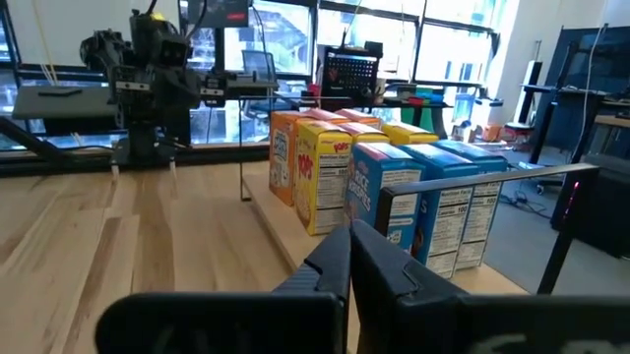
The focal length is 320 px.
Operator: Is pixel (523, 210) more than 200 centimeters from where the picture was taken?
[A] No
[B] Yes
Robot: B
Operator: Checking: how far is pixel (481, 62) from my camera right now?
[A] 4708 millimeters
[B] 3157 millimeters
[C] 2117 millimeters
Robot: A
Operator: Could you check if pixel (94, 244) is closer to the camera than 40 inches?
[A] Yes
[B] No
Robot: A
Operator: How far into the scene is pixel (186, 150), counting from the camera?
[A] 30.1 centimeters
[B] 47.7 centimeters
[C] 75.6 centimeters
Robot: C
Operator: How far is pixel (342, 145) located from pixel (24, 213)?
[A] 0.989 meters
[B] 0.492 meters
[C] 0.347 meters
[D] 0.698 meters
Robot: B
